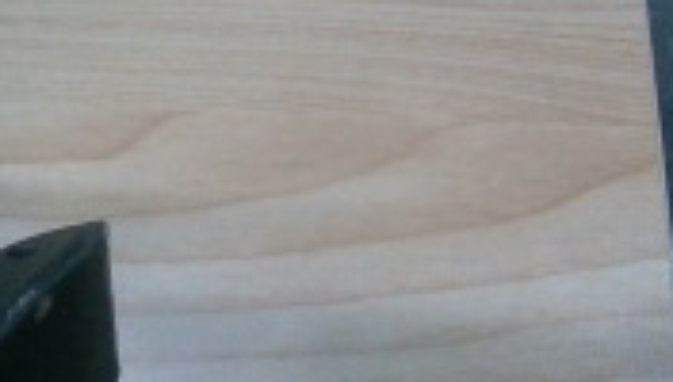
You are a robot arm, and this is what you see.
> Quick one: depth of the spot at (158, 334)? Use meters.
0.134 m
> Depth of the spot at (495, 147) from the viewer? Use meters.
0.154 m
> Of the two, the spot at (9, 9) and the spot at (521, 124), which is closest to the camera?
The spot at (521, 124)
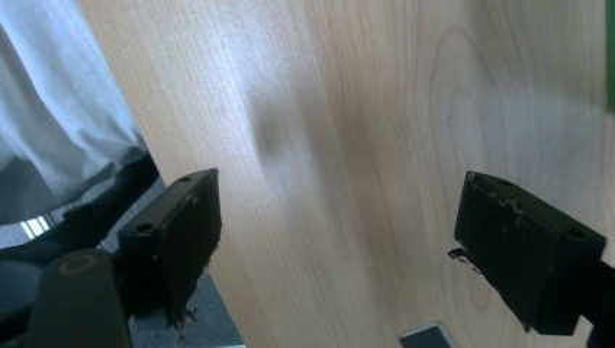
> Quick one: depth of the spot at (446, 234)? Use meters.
0.138 m
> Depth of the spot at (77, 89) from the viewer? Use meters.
0.168 m
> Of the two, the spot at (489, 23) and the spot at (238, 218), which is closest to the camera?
The spot at (489, 23)
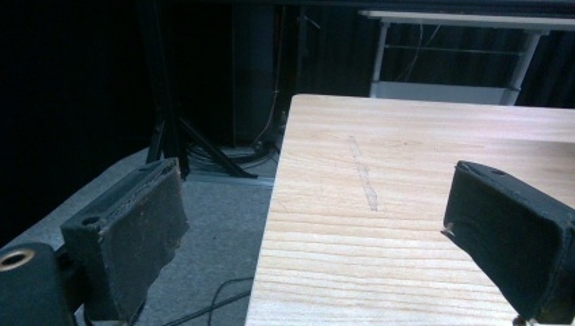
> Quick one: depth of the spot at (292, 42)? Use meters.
0.978 m
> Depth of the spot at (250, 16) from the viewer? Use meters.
0.948 m
